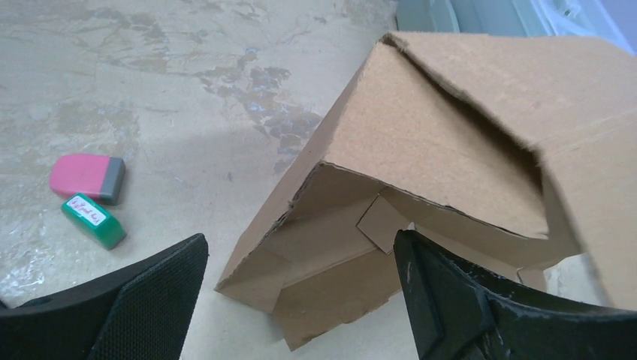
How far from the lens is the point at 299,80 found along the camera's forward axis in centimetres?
47.0

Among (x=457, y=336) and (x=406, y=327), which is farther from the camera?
(x=406, y=327)

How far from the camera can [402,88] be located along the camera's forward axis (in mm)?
103

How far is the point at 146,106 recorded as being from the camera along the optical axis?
0.366 m

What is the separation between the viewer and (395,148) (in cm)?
9.2

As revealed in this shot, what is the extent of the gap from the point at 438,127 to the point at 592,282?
0.594m

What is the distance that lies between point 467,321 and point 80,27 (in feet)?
1.623

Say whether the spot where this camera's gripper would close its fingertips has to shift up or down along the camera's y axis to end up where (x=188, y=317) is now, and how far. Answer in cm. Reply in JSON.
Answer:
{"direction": "down", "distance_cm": 2.8}

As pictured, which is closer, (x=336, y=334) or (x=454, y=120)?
(x=454, y=120)

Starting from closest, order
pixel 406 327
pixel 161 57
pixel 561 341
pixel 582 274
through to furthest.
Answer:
1. pixel 561 341
2. pixel 406 327
3. pixel 161 57
4. pixel 582 274

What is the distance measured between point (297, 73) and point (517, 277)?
0.431 meters

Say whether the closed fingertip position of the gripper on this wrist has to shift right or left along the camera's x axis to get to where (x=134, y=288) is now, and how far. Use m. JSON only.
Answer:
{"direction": "left", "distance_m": 0.044}

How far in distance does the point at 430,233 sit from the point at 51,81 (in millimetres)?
474

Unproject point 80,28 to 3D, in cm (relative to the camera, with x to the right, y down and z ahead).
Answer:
(-28.9, -18.3, 37.9)

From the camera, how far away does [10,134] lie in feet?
0.996

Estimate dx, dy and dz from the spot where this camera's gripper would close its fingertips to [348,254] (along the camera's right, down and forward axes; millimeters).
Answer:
(37, 59, 226)

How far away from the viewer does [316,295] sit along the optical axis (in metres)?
0.326

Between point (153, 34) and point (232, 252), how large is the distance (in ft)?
0.996

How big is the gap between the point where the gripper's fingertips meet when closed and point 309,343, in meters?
0.216

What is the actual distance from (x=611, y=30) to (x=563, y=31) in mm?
127

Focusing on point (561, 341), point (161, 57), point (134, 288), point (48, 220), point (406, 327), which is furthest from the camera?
point (161, 57)

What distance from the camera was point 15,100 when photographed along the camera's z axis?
31.9 cm

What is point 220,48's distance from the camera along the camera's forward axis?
44.4 centimetres

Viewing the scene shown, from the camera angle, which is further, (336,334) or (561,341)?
(336,334)

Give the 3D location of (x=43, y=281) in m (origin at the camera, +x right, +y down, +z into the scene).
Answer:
(-0.233, 0.082, 0.265)

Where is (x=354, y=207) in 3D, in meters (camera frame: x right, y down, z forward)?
(0.038, 0.030, 0.395)

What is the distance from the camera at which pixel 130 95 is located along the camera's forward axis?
365mm
